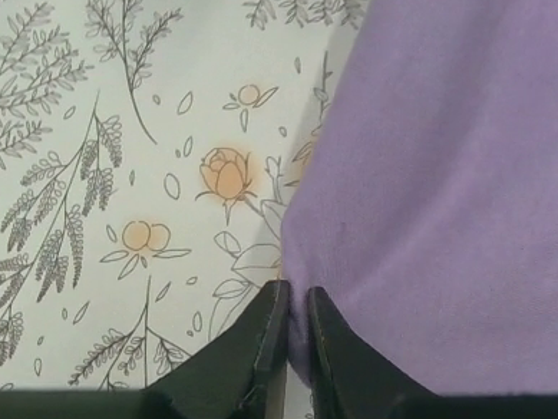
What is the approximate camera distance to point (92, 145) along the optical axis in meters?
0.210

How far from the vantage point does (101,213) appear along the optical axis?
204 mm

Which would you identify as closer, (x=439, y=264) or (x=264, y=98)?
(x=439, y=264)

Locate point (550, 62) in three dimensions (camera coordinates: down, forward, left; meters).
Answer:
(-0.050, 0.187, -0.092)

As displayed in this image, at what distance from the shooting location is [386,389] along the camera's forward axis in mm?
78

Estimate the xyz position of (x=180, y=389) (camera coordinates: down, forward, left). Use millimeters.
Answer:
(25, 78, 14)

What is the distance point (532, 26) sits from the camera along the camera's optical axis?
190mm

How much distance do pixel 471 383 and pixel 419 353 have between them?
0.71 inches

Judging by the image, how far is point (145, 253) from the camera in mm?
199

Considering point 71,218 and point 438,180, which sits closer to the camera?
point 438,180

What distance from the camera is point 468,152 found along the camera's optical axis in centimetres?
18.5

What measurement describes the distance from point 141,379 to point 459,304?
0.109m

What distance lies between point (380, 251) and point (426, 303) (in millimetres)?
22

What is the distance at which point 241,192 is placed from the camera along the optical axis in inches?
7.79

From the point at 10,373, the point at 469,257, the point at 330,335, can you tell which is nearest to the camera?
the point at 330,335

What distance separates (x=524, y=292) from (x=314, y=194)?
7.4 cm

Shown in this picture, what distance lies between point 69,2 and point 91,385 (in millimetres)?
144

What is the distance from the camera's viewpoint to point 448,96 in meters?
0.188

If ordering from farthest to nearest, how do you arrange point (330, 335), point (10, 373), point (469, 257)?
point (10, 373)
point (469, 257)
point (330, 335)

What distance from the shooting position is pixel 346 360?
9.1 cm

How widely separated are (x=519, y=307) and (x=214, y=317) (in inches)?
3.90

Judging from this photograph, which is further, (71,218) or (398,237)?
(71,218)

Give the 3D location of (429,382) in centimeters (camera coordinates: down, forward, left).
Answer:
(5.3, 17.1, -4.7)
